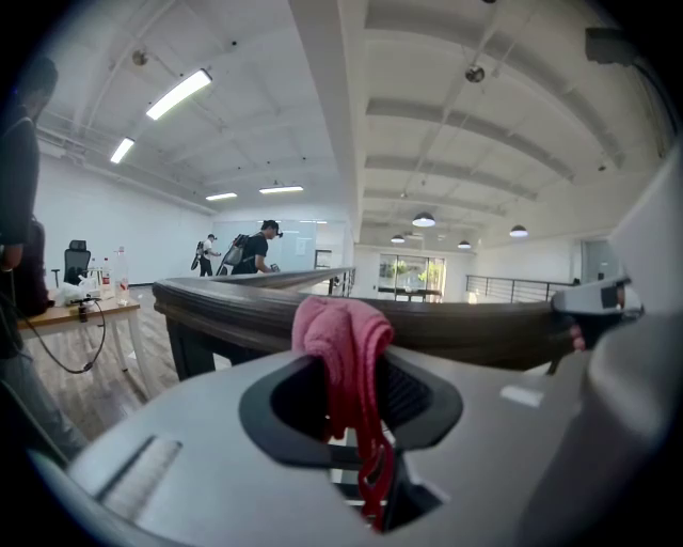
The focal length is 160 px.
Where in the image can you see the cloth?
(344, 340)

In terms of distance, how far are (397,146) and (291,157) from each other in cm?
253.1

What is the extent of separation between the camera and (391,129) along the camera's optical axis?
2492mm

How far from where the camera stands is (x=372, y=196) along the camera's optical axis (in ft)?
15.981

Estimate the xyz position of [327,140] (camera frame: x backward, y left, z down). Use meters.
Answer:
(-2.919, 0.334, -2.706)

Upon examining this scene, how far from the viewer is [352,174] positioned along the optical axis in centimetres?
175.1

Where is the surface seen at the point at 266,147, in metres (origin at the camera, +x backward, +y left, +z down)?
(-3.036, 1.781, -2.769)

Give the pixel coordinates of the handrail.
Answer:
(235, 301)

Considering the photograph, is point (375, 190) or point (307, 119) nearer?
point (307, 119)

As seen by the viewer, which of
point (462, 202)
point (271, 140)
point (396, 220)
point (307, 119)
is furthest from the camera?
point (396, 220)

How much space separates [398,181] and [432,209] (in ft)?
7.095

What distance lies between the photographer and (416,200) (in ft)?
15.119

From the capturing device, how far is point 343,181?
192.1 cm

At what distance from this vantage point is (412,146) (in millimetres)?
2856

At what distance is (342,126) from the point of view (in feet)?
3.372

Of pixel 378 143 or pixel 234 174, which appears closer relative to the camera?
pixel 378 143

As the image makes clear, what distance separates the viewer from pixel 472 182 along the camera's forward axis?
10.379 feet

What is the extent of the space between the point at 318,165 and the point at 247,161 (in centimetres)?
196.6

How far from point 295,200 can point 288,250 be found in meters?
1.611
